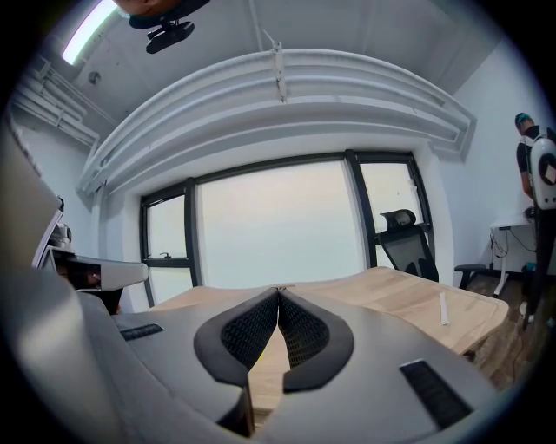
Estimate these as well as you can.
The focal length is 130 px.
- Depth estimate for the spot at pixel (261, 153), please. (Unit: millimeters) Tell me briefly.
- About 1042 mm.
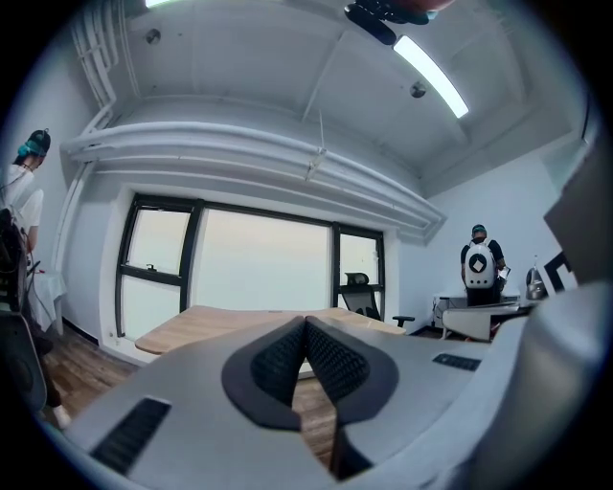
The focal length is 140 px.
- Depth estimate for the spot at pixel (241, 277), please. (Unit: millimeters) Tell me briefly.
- About 1433 mm.
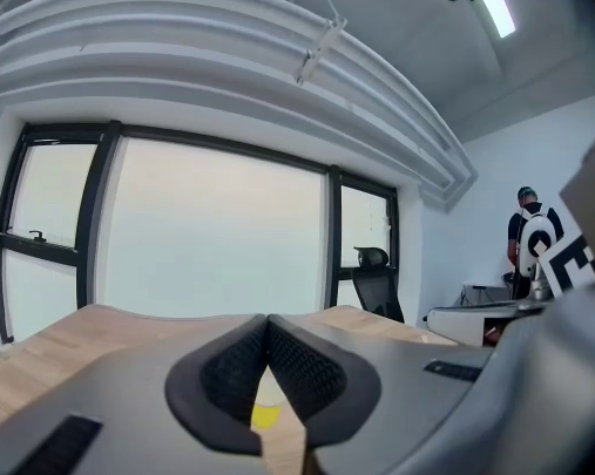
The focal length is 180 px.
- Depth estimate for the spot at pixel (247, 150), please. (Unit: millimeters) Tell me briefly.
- About 1069 mm.
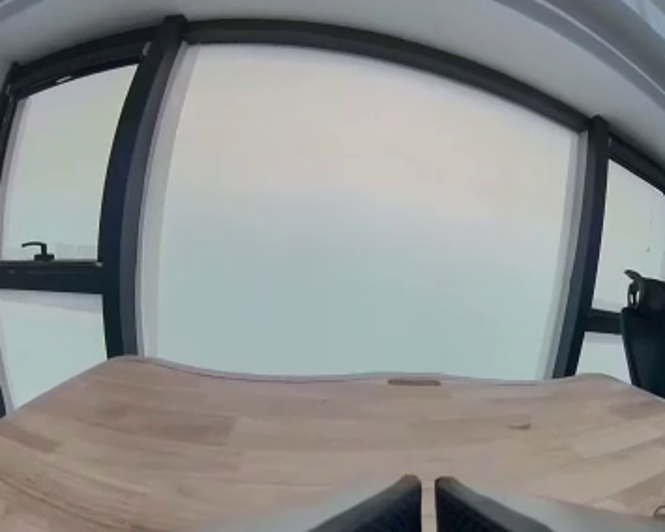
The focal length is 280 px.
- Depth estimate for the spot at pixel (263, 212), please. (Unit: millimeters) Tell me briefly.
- About 932 mm.
